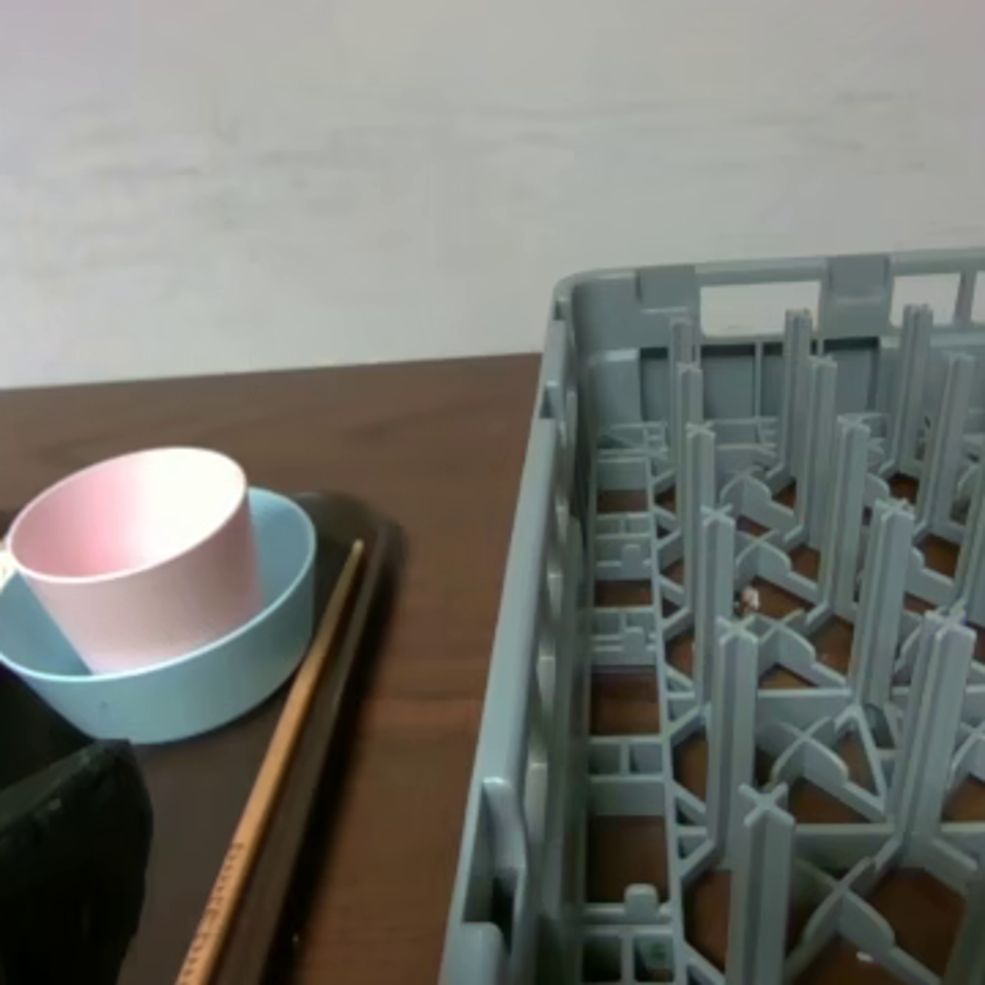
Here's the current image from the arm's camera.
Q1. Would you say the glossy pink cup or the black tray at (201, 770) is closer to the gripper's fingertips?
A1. The glossy pink cup.

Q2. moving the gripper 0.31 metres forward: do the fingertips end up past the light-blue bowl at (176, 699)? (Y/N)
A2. Y.

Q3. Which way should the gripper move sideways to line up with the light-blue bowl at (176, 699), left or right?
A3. Left.

